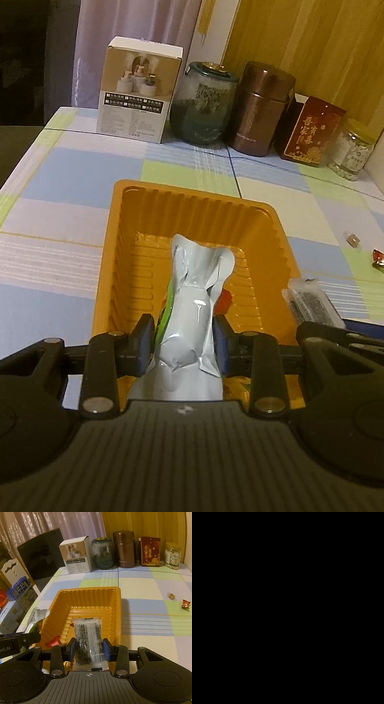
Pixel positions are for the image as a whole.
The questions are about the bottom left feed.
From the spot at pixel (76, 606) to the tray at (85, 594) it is 0.061m.
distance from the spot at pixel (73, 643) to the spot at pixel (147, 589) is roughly 0.385m
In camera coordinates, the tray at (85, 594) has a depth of 0.369m.
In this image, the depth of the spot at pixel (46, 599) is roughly 0.473m.
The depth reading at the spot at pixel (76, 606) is 0.400m.
